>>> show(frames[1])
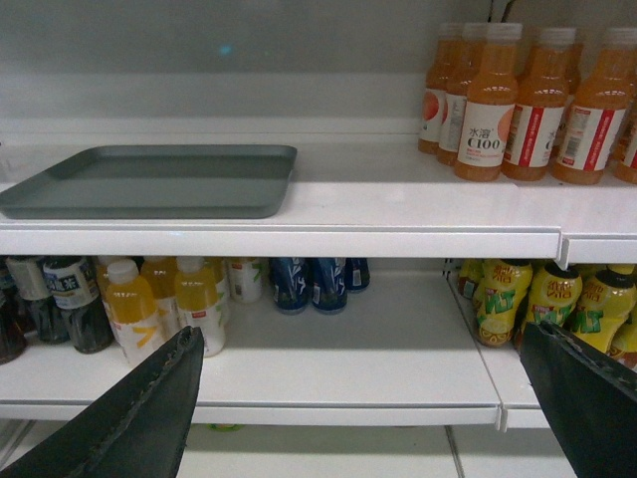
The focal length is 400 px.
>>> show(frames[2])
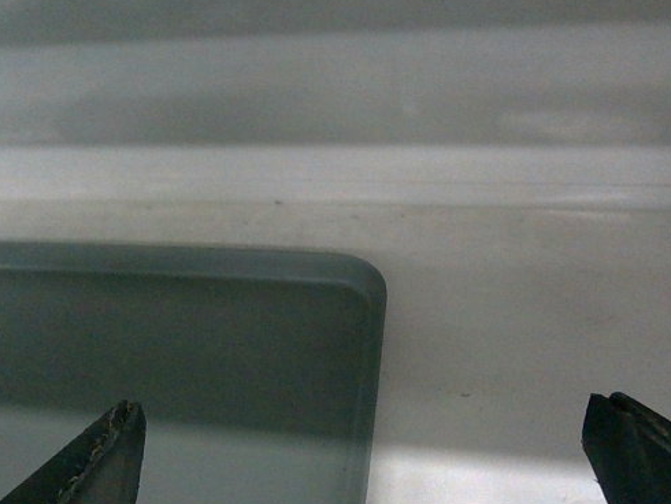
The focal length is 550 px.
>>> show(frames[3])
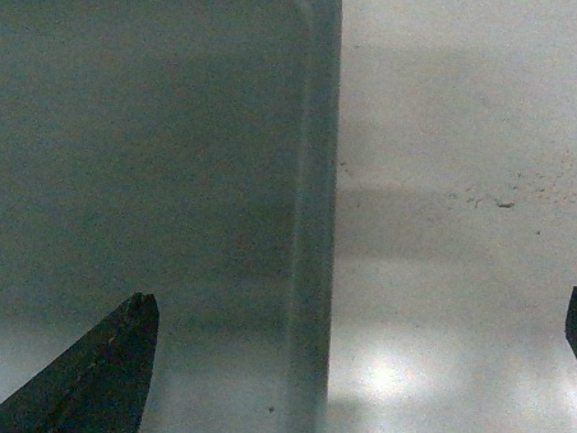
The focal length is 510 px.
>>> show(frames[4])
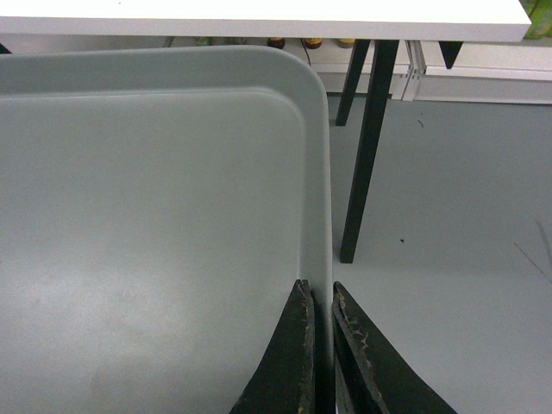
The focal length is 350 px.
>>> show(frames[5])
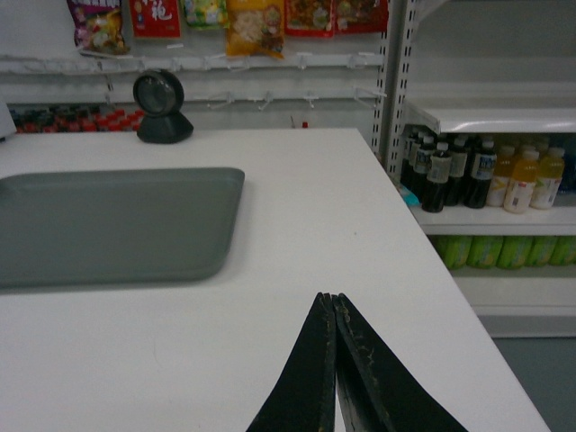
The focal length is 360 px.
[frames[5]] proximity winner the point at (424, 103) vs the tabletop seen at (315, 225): the tabletop seen at (315, 225)
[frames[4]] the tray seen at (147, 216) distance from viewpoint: 12.2 cm
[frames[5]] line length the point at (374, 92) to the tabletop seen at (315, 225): 94.7 cm
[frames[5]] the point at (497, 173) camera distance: 111.8 cm
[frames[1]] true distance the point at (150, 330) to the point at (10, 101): 51.5 cm
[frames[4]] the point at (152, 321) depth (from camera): 10.4 cm
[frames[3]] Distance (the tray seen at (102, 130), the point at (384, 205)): 8.3 cm
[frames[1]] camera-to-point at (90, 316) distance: 66.1 cm
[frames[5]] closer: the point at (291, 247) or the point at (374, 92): the point at (291, 247)
